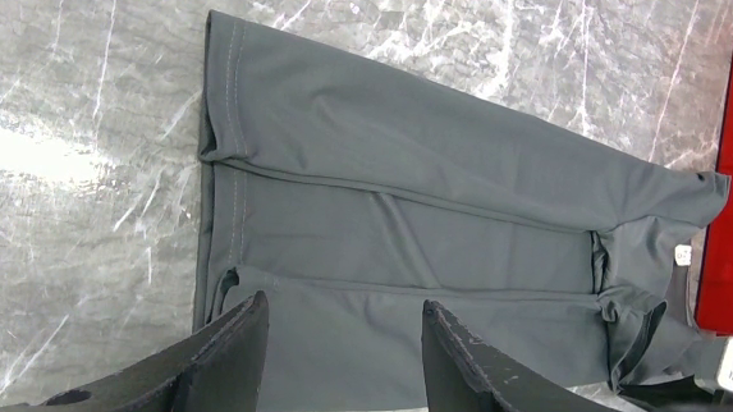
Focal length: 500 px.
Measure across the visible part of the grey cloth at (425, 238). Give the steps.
Real span ≈ 24.6 cm
Endpoints: (370, 409), (471, 97)
Span in pixels = sqrt((471 - 370)^2 + (409 - 97)^2) = 328 px
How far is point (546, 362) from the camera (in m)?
0.450
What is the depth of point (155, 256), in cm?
27.5
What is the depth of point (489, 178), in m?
0.403
